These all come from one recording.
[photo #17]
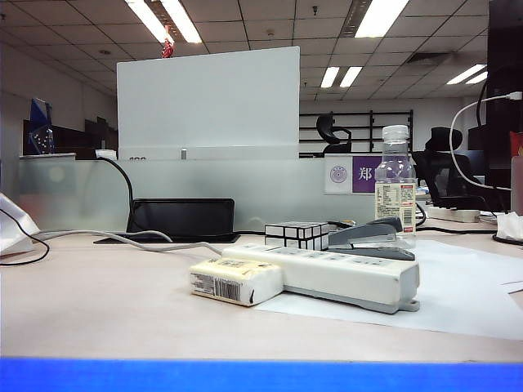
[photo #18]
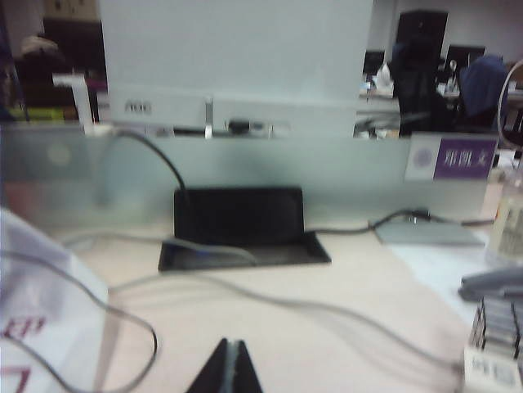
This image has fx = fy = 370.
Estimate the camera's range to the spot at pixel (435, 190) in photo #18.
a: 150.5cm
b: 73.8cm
b: 73.8cm
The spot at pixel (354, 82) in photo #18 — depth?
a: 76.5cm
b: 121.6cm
a: 76.5cm
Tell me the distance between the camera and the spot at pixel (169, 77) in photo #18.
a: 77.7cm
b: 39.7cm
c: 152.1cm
a: 77.7cm
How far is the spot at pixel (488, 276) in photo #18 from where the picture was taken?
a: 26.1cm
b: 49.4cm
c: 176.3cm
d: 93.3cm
b: 49.4cm
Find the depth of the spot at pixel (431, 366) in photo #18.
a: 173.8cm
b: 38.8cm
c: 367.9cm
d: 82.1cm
b: 38.8cm
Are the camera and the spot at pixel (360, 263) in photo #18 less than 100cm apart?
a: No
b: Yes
b: Yes
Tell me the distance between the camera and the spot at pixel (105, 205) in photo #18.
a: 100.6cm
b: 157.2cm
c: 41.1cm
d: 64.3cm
d: 64.3cm
